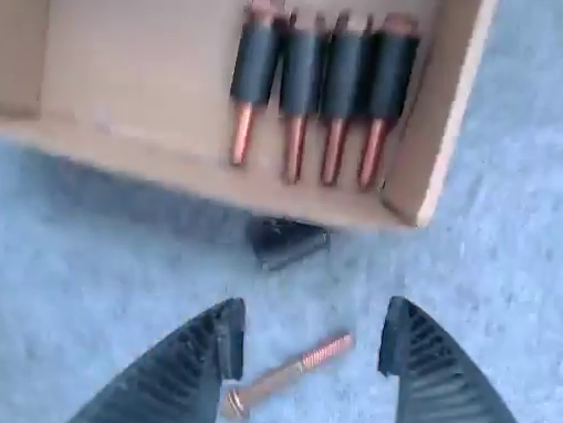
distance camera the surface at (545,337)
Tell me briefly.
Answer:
Its depth is about 24.3 centimetres.
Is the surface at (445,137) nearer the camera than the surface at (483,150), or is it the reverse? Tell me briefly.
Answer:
The surface at (445,137) is the nearer one.
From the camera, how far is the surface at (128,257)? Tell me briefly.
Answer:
I'd say 25.8 centimetres.
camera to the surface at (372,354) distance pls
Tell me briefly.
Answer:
Depth: 25.2 centimetres.
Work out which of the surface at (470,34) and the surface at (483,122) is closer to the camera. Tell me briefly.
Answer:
Pretty sure it's the surface at (470,34).
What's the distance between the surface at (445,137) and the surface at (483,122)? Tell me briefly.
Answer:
I get 7.0 centimetres.
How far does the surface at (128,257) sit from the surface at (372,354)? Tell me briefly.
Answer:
Roughly 13.2 centimetres.
